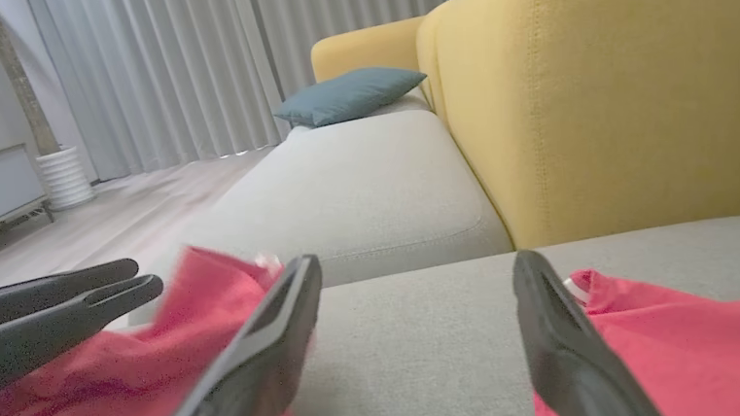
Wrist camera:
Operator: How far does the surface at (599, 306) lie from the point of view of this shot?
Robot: ~27.3 cm.
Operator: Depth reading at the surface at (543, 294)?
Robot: ~8.8 cm.
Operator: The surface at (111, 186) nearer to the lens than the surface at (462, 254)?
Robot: No.
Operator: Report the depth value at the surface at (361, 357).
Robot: ~33.3 cm.
